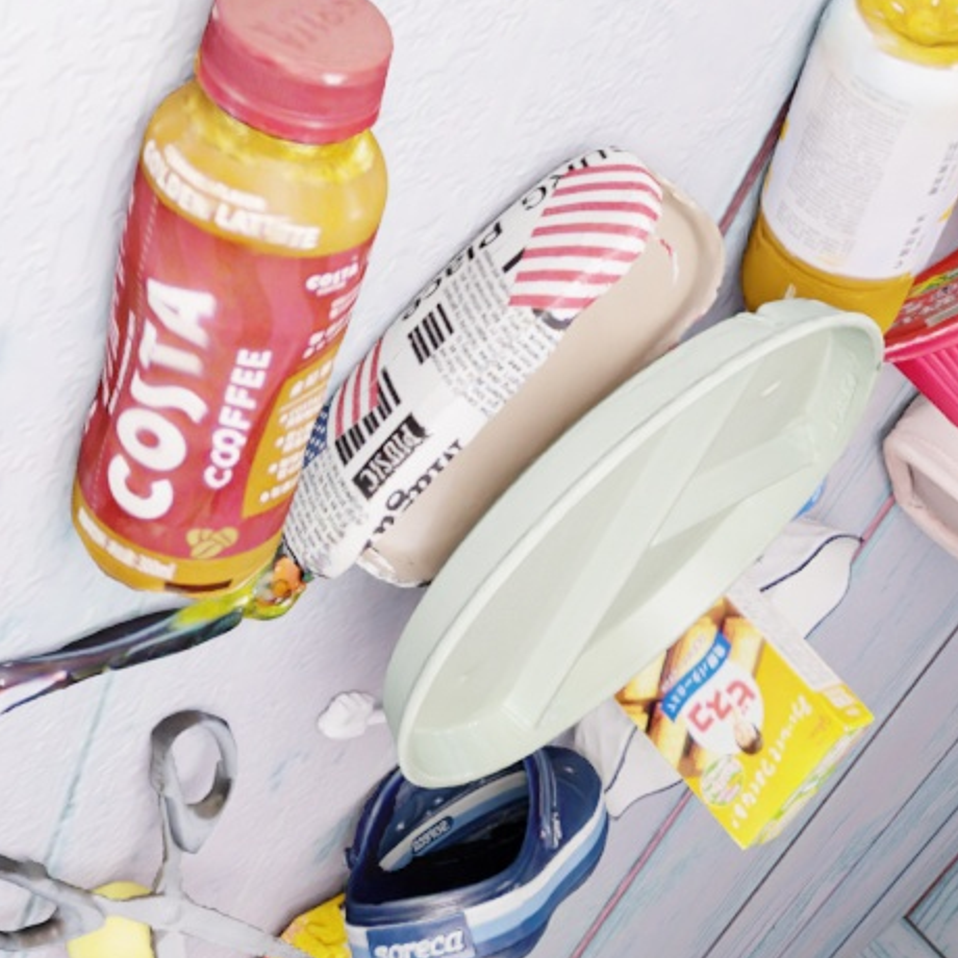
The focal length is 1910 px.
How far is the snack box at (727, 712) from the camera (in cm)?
91.1
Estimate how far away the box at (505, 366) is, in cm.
58.8
